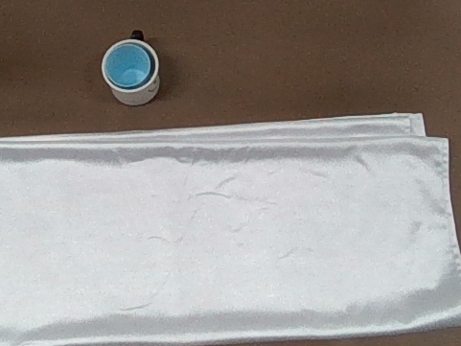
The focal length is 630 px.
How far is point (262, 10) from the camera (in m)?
1.18
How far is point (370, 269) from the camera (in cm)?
101.0
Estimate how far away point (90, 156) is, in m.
1.07
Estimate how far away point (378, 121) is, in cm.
109.3
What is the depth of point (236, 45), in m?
1.16
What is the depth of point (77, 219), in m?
1.05
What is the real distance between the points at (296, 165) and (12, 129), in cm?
49.8
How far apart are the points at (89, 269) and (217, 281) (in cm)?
20.7
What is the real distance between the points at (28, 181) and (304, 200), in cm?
46.6
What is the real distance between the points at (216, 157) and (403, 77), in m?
0.37
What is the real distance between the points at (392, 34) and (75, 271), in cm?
69.8
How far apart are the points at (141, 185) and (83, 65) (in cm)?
24.9
